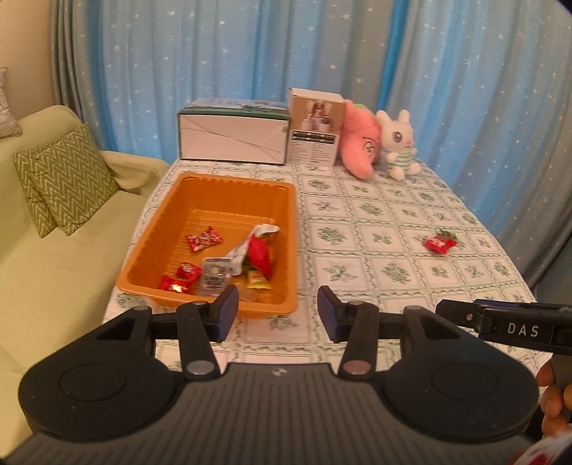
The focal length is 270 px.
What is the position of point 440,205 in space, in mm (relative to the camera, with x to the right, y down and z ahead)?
(425, -56, 610)

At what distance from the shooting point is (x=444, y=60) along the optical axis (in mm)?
646

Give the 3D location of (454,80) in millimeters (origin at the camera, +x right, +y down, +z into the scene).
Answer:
(626, -523, 697)

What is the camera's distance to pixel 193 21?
73.4 centimetres

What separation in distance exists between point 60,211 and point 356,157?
3.575 ft

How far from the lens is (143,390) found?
0.047 metres

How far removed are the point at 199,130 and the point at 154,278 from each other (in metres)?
0.405

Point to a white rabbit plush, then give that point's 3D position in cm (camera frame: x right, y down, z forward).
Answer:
(399,145), at (31.5, -21.4, 63.0)

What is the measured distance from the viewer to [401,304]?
14.45 inches

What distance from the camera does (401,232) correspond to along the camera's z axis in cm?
50.5

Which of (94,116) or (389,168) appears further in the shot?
(94,116)

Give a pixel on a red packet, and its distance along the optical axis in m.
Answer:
(259, 252), 0.355 m

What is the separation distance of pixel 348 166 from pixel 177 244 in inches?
18.15

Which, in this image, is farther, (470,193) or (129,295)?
(470,193)

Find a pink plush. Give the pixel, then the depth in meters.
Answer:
(361, 143), 0.659 meters

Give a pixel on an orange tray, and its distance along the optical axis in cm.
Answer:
(154, 257), 34.4 cm

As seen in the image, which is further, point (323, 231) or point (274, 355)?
point (323, 231)

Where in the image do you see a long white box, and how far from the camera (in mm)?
(232, 137), 618 mm

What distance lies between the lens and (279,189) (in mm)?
472

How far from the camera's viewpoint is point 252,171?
2.068 feet

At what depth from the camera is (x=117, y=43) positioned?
31.67 inches

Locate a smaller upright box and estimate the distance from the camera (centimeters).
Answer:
(315, 128), 63.0 centimeters

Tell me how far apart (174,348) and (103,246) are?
74.4 cm
